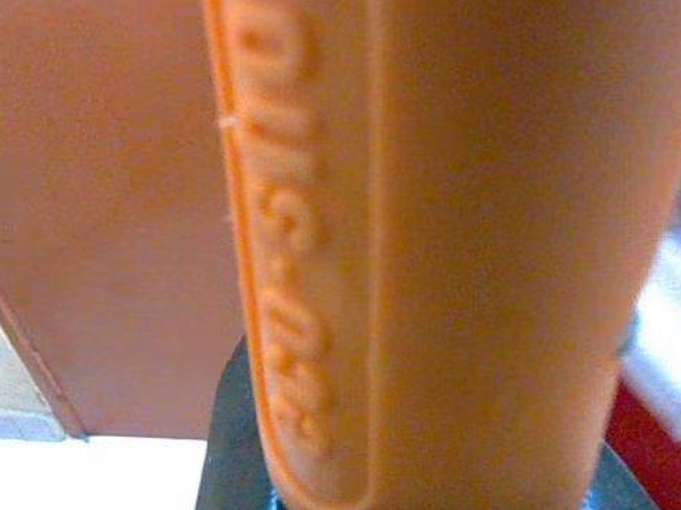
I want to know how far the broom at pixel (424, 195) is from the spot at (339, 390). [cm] approximately 2.4 centimeters
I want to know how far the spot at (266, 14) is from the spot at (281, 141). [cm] approximately 1.1 centimeters
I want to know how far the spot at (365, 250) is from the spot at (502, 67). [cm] approximately 2.0 centimeters
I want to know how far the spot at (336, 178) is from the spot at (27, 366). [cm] approximately 107.2 centimeters
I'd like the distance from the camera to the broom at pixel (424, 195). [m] approximately 0.050 meters
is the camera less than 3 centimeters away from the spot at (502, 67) no
